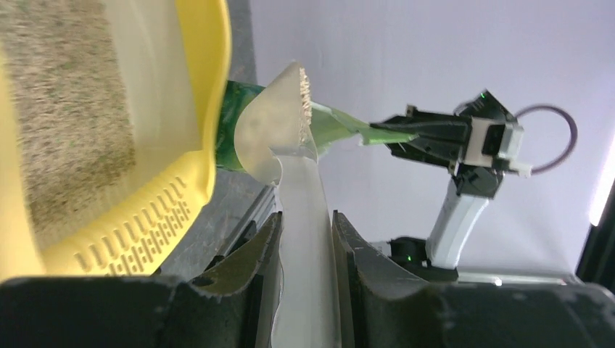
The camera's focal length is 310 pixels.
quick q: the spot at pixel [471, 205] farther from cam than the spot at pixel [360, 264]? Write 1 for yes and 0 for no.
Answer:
1
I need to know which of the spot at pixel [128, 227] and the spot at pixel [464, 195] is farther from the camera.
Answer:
The spot at pixel [464, 195]
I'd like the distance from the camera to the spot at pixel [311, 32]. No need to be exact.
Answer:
814 mm
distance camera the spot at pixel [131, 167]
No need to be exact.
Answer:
377 mm
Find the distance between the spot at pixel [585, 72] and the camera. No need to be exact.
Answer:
752 mm
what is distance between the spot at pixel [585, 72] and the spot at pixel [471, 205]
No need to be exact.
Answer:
535 mm
